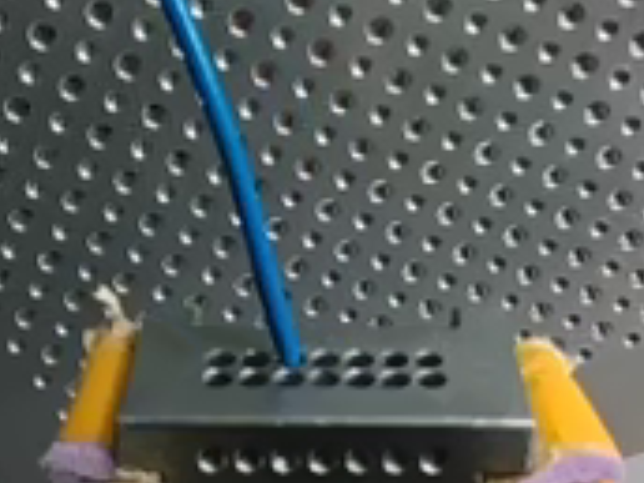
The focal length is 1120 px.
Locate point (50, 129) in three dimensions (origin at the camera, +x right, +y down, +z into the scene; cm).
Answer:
(-9.1, -3.7, 37.4)

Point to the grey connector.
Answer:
[323, 421]

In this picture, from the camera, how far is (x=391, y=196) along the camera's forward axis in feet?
1.325

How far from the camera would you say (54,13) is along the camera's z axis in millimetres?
350

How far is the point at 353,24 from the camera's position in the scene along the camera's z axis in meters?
0.362

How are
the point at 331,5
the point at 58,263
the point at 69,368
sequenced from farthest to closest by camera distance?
1. the point at 69,368
2. the point at 58,263
3. the point at 331,5

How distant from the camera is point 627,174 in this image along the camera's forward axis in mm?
407

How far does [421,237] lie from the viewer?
16.39 inches

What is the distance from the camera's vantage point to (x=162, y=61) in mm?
363

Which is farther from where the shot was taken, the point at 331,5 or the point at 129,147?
the point at 129,147

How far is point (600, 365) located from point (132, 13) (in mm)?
240

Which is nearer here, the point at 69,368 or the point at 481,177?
the point at 481,177

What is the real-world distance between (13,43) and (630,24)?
20.1cm

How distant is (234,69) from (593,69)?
0.400 ft

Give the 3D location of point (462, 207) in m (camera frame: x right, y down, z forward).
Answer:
(0.051, -0.012, 0.410)

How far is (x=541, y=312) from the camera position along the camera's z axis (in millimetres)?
448

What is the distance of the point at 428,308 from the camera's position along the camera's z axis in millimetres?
439

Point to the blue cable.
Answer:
(200, 61)
